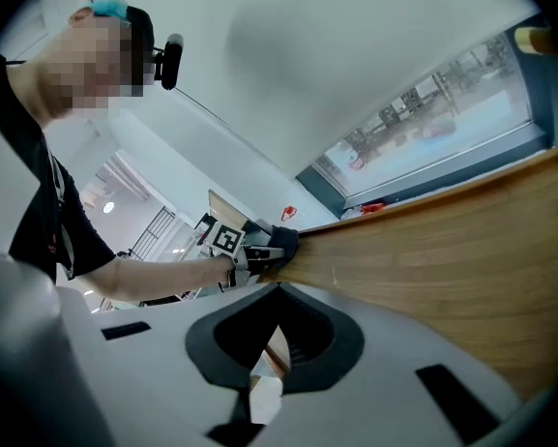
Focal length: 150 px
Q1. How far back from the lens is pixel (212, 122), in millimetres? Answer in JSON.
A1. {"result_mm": 519}

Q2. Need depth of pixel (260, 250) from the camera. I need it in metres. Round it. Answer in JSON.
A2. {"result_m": 0.36}

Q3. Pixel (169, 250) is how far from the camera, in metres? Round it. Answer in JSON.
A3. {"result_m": 5.91}

